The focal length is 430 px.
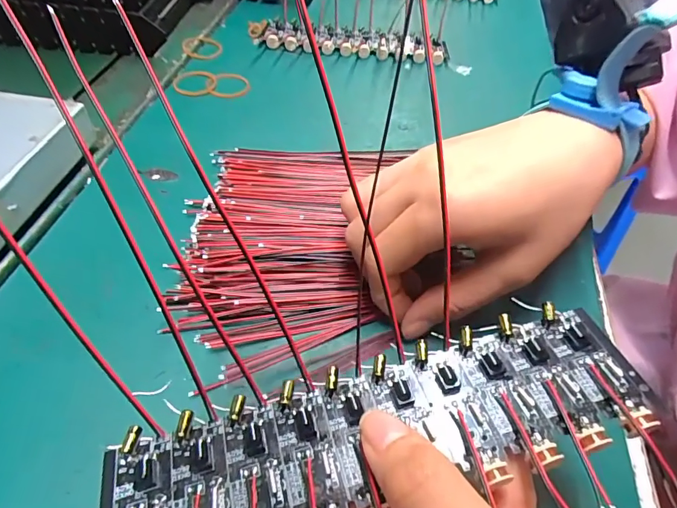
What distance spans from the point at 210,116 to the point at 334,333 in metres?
0.195

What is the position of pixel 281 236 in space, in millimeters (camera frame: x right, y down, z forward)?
(-29, -9, 222)

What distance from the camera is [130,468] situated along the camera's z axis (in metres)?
0.126

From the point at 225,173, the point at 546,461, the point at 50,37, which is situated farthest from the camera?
the point at 50,37

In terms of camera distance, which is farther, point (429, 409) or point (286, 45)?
point (286, 45)

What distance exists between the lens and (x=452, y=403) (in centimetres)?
13.5

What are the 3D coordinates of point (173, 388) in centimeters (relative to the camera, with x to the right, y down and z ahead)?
(-7.0, 5.7, 18.1)

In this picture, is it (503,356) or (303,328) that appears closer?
(503,356)

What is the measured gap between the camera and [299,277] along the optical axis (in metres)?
0.214

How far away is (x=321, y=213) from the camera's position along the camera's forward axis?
23.2 cm

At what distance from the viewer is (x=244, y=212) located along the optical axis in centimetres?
22.7

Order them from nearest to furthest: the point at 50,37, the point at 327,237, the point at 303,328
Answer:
1. the point at 303,328
2. the point at 327,237
3. the point at 50,37

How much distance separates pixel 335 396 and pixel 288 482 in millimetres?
28

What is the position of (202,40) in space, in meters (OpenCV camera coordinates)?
(-0.117, -0.183, 0.368)

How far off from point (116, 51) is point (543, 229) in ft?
1.134

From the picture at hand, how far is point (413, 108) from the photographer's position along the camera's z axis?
1.070 ft

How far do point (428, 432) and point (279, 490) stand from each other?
0.151 feet

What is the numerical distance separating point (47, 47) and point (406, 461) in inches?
15.99

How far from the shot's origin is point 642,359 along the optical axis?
1.023ft

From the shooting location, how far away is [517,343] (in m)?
0.147

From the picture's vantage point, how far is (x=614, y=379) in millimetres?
136

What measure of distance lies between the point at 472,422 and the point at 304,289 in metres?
0.105
